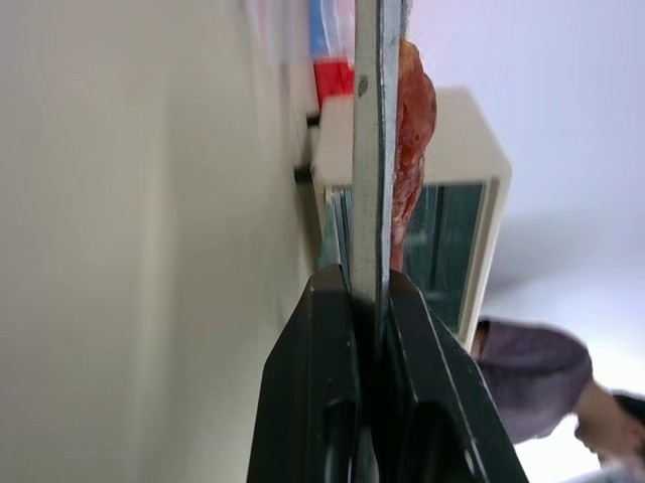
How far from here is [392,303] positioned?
68 millimetres

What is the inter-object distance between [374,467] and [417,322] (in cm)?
2.7

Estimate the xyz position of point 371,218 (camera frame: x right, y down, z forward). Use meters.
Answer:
(0.008, -0.004, 0.065)

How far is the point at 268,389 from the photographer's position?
0.199ft

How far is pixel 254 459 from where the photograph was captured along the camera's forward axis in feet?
0.18

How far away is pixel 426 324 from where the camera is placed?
6.5 cm

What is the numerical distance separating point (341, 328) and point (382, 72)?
0.04 m

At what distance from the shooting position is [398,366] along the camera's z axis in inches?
2.37

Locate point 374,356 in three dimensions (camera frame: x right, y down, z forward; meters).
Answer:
(0.009, 0.019, 0.067)

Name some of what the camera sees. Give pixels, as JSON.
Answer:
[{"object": "person", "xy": [534, 372]}]

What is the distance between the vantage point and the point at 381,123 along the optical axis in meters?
0.06

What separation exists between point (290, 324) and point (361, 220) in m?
0.02

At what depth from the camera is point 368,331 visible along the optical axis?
68mm

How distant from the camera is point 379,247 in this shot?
0.217ft
